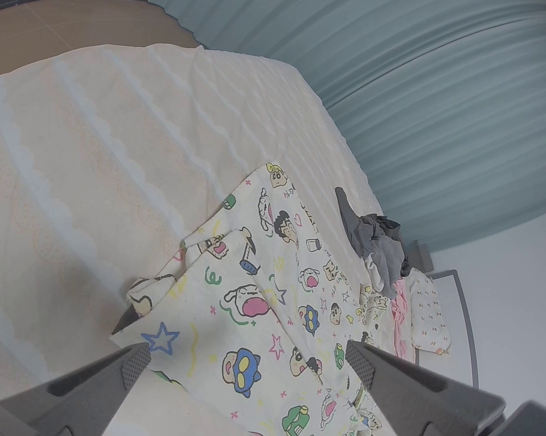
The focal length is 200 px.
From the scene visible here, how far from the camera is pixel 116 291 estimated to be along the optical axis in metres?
0.110

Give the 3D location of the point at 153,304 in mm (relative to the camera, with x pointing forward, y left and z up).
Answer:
(109, 76, -54)

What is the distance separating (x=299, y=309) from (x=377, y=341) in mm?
365

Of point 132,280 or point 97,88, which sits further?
point 97,88

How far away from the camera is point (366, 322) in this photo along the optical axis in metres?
0.432

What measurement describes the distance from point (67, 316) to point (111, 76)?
253mm

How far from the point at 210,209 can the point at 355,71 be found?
146.8 cm

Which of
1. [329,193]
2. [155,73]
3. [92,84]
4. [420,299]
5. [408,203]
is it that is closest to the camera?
[92,84]

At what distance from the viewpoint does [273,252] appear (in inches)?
10.05

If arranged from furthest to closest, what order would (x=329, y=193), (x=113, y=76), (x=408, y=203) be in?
(x=408, y=203) > (x=329, y=193) > (x=113, y=76)

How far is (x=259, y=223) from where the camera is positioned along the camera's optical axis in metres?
0.256

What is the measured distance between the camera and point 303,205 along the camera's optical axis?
36.4 centimetres

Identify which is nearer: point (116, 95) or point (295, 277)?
point (116, 95)

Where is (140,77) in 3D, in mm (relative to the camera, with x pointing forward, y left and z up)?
(203, 159, 186)

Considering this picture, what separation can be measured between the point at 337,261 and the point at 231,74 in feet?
1.524

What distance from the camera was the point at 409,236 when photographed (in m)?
1.807

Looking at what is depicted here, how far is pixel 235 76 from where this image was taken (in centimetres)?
40.9

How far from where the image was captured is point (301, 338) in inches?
8.19

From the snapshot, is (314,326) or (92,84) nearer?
(92,84)

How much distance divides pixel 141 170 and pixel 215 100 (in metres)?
0.208

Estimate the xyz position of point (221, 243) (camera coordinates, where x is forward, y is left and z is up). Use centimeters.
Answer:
(18.6, 4.8, -2.3)

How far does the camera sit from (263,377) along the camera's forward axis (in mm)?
160

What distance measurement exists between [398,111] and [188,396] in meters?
1.684
